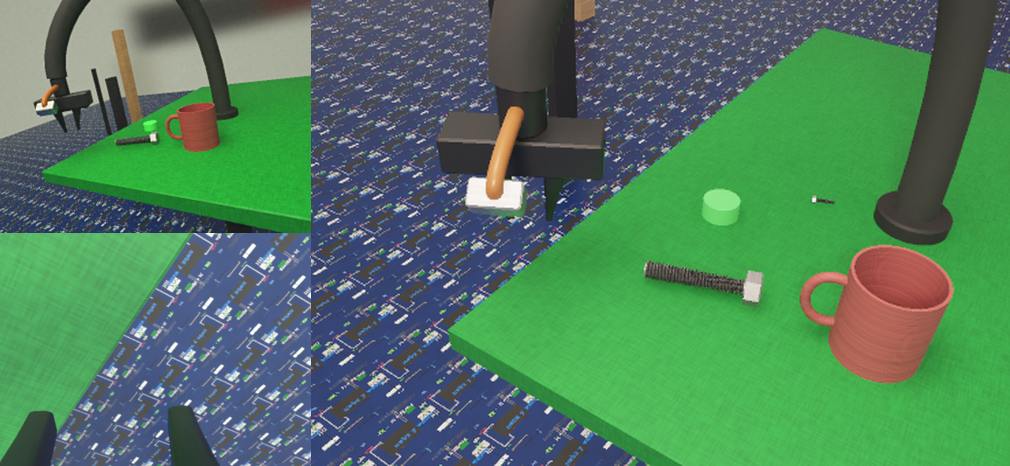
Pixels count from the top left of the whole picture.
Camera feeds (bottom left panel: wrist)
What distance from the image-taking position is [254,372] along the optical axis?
107.9cm

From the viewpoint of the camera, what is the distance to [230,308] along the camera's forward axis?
3.116ft

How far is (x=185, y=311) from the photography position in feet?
3.10

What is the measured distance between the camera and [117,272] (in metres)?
0.16

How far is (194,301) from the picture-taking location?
0.93 meters

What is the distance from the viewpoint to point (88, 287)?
0.16 m

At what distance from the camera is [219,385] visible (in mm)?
1100
